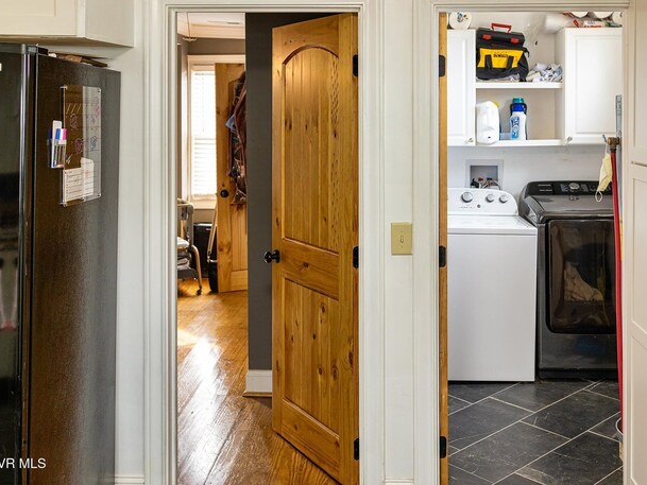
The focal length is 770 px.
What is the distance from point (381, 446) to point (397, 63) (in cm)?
143

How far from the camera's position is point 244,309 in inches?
263

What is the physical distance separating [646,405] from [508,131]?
2758mm

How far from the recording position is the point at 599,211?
4.52 m

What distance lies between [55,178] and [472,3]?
1556 mm

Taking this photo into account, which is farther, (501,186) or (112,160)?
(501,186)

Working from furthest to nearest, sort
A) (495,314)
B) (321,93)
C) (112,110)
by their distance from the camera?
(495,314), (321,93), (112,110)

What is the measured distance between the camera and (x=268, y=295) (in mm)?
4384

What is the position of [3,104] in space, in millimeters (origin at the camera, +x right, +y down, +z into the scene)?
(-901, -389, 2177)

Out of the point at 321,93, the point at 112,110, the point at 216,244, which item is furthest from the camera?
the point at 216,244

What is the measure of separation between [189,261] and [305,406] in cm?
413

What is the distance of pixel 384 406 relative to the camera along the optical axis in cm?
292

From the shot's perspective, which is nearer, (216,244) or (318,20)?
(318,20)

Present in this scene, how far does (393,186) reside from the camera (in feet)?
9.37

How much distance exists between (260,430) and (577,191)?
2.57 m

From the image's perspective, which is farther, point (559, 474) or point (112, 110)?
point (559, 474)

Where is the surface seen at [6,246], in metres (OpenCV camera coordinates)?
(-0.90, 0.01, 2.19)

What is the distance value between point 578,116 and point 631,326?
7.66 feet

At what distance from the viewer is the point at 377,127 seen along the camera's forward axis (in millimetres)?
2845

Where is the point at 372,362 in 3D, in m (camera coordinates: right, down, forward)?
(0.18, 0.45, 2.91)

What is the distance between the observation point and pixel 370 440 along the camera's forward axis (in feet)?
9.62

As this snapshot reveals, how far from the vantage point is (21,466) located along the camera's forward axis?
2.23 metres

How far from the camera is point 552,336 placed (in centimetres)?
457
